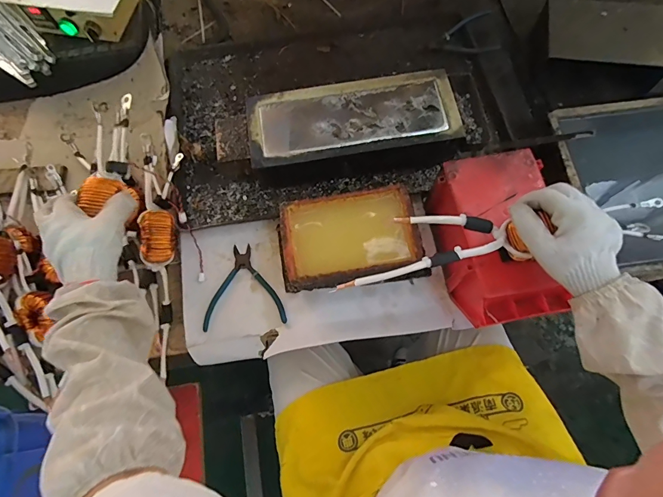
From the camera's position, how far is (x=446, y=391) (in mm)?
603

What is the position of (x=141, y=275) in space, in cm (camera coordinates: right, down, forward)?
(-31.3, 4.5, 63.8)

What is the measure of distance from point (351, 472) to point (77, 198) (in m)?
0.495

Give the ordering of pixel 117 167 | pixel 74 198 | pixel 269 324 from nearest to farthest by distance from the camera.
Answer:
pixel 74 198
pixel 117 167
pixel 269 324

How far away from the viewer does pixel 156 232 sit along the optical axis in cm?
59.3

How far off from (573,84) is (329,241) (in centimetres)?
62.7

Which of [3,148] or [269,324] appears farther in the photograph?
[3,148]

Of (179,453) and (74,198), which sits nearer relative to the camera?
(179,453)

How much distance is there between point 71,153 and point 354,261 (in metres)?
0.586

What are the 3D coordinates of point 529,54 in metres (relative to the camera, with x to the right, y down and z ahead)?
(0.410, -0.402, 0.790)

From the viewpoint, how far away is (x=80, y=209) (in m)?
0.463

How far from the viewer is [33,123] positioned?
779 millimetres

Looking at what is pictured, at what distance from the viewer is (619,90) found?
2.411 feet

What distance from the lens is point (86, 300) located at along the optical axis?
14.94 inches

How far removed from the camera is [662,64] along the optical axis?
2.122 ft

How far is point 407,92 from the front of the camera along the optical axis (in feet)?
2.090

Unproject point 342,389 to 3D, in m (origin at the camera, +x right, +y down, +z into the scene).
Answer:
(0.018, 0.224, 0.607)

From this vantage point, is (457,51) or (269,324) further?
(457,51)

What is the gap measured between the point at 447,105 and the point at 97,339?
58.3 cm

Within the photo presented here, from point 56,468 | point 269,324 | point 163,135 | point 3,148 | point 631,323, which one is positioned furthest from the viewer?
point 3,148

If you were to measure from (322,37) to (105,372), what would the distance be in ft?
2.357

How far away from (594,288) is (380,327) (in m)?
0.277

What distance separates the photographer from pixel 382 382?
61.9 cm
